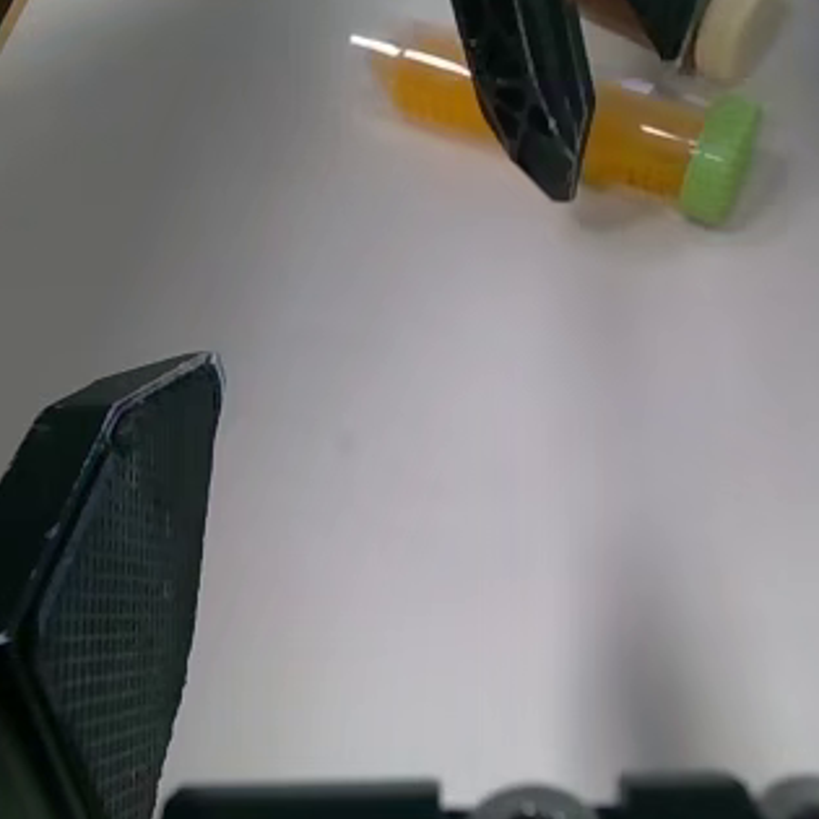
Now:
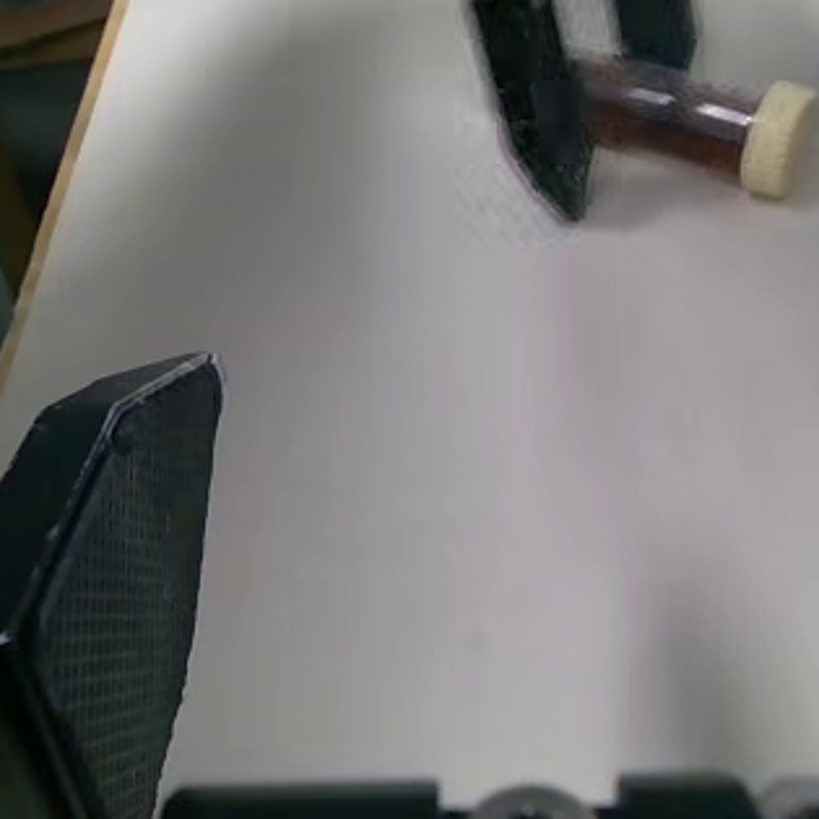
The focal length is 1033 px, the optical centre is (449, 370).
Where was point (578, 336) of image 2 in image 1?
[503, 187]
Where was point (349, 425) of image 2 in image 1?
[267, 238]
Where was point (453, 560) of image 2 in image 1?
[338, 371]
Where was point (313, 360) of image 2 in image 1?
[245, 175]
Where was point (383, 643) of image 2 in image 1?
[257, 434]
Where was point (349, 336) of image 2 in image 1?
[284, 158]
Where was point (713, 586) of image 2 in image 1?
[573, 425]
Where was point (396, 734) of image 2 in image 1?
[252, 512]
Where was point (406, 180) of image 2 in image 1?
[371, 19]
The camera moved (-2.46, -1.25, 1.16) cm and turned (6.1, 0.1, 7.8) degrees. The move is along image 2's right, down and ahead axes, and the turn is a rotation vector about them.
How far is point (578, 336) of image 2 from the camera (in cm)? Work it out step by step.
Match in image 1: (503, 187)
Lens distortion: small
With the camera's turn undone = (503, 187) rotated by (-6.1, -0.1, -7.8) degrees = (483, 293)
Disparity in x = 483 - 578 = -95 px
Pixels from centre = 483 - 449 = 34 px
Depth = (focal length * move right - pixels from centre * move ahead) / disparity = (1033 * (-2.46) - 34 * 1.16) / (-95) = (-2541.18 - 39.44) / (-95) = -2580.62 / (-95) = 27.2 cm
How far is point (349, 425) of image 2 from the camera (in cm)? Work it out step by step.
Match in image 1: (267, 238)
Lens distortion: small
With the camera's turn undone = (267, 238) rotated by (-6.1, -0.1, -7.8) degrees = (258, 374)
Disparity in x = 258 - 349 = -91 px
Pixels from centre = 258 - 449 = -191 px
Depth = (focal length * move right - pixels from centre * move ahead) / disparity = (1033 * (-2.46) - (-191) * 1.16) / (-91) = (-2541.18 - (-221.56)) / (-91) = -2319.62 / (-91) = 25.5 cm
